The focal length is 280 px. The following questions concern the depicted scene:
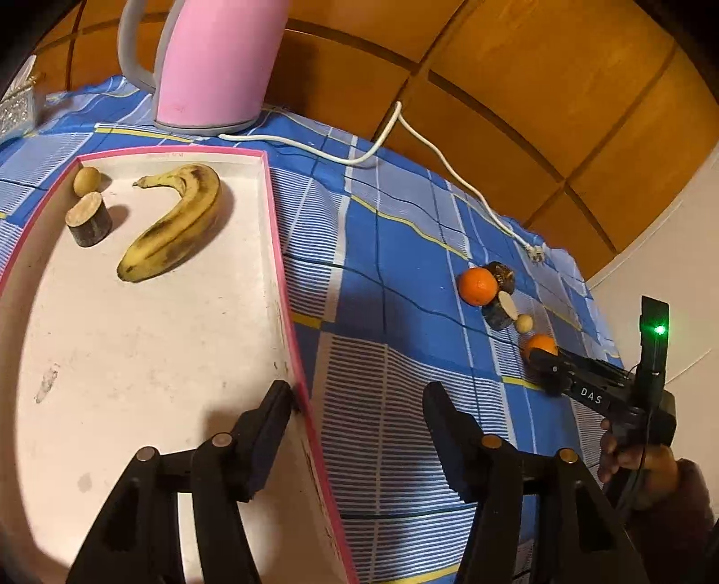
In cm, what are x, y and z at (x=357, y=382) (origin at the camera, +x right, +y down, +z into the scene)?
(0.0, 4.0, 15.6)

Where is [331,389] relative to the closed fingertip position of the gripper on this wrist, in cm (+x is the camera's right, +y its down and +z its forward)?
(-1.4, 0.8, 1.7)

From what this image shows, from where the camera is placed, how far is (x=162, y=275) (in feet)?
0.439

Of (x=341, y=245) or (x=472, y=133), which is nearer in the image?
(x=341, y=245)

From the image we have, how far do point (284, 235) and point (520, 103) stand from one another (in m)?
0.469

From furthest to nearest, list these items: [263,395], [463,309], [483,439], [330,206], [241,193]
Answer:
[463,309] > [330,206] > [241,193] > [263,395] > [483,439]

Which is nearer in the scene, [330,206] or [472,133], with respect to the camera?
[330,206]

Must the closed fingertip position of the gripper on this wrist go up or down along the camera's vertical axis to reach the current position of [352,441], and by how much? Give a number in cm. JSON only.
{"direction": "down", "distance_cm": 3.4}

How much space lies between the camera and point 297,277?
17.8 cm

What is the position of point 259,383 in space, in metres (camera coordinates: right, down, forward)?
(-0.049, 0.036, 0.130)

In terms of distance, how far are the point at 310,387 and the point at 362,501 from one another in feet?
0.223

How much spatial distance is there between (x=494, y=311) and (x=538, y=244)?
17.33 inches

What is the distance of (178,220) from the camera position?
133mm

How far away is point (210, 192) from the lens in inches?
5.99

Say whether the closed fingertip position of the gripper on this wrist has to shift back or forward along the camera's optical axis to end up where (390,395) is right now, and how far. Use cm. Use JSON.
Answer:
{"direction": "forward", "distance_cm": 3.0}

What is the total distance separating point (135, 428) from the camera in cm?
8.9

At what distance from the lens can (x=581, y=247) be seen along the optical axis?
0.552 meters

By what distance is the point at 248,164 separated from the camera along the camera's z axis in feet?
0.642

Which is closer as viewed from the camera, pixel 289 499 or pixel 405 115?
pixel 289 499

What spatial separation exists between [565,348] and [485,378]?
250mm

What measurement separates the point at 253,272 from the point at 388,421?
0.399 ft

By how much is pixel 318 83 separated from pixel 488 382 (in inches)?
18.58

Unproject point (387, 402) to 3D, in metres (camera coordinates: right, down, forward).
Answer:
(0.018, 0.053, 0.157)

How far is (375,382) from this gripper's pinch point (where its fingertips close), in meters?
0.032

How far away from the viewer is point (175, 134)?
20.0 centimetres

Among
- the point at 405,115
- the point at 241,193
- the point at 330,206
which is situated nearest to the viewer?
the point at 241,193

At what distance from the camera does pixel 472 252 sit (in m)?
0.331
